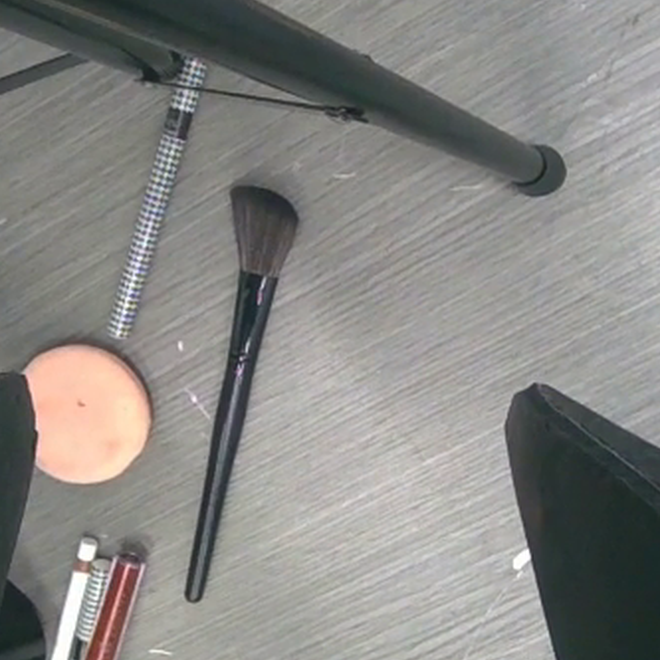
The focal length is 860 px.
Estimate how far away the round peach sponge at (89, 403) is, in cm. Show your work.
Actual size ≈ 5.9 cm
Opposite edges: (80, 342), (101, 483)
Size in the image = √((101 - 80)² + (483 - 342)²) = 143 px
Depth = focal length · actual size / size in the image = 860 · 5.9 / 143 = 35.5 cm
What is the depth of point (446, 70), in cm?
32.3
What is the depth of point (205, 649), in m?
0.371
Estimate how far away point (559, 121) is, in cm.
32.0
